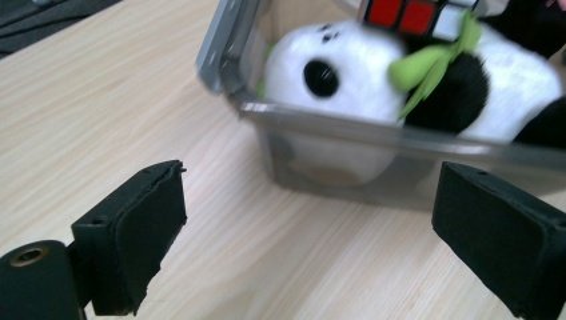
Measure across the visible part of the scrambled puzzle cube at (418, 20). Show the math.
True size ≈ 5.9 cm
Endpoints: (363, 20), (461, 20)
Size in pixels = 461 - 363 = 98 px
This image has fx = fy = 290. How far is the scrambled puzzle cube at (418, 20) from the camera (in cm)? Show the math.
Depth = focal length * true size / size in pixels = 290 * 5.9 / 98 = 17.5 cm
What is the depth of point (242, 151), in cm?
27.1
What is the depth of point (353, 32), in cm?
18.0
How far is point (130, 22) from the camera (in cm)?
34.8
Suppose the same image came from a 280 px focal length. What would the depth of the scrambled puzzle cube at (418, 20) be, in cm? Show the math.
Depth = focal length * true size / size in pixels = 280 * 5.9 / 98 = 16.9 cm
